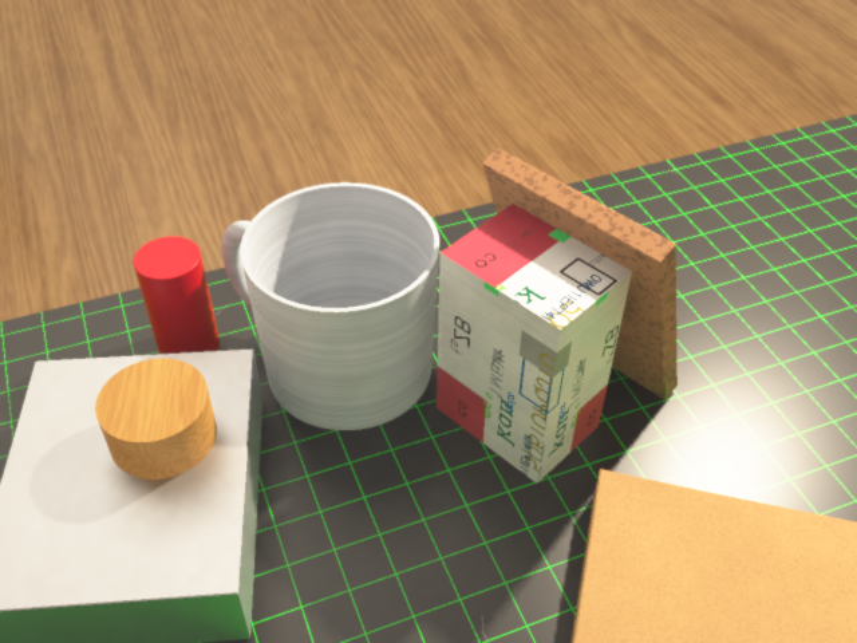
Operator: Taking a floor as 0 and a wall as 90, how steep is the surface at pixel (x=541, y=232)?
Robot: 0°
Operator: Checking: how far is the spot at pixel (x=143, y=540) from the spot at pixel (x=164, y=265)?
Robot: 14 cm
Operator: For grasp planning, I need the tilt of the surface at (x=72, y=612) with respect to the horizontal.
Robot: 89°
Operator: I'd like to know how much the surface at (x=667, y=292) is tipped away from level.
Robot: 89°
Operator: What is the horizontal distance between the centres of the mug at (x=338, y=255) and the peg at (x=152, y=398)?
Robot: 11 cm
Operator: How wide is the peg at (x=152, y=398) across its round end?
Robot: 5 cm
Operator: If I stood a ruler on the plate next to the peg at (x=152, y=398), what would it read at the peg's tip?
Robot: 3 cm
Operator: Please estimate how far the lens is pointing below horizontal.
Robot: 45°
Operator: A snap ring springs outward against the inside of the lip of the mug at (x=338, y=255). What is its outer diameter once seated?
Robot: 9 cm
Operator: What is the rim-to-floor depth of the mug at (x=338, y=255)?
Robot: 8 cm
